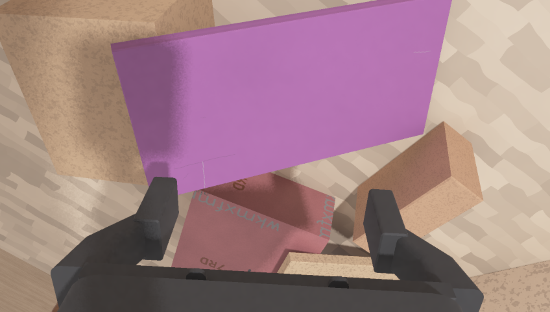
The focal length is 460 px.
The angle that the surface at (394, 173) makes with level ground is 90 deg.
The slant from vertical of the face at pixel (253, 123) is 59 deg.
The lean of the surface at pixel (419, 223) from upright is 90 deg.
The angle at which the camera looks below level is 49 deg.
